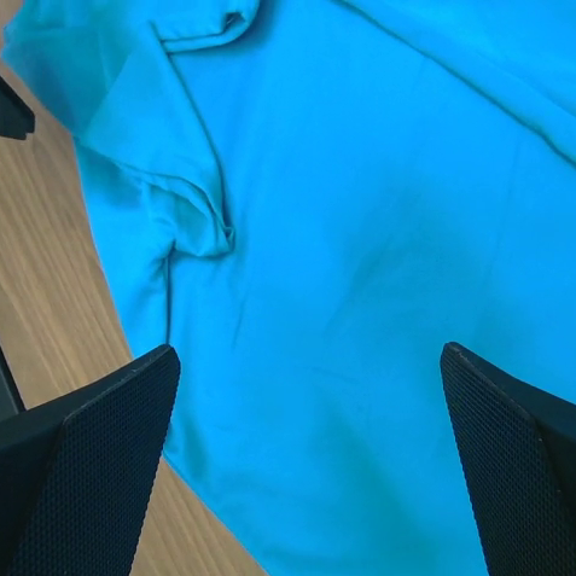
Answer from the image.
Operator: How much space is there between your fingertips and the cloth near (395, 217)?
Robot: Looks like 13.2 centimeters.
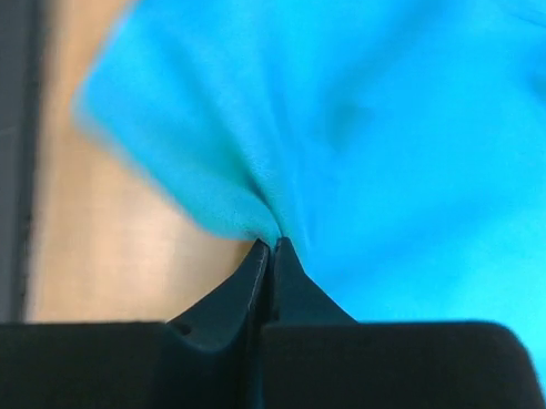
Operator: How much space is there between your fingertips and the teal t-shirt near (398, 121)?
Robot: Looks like 7.6 centimeters.
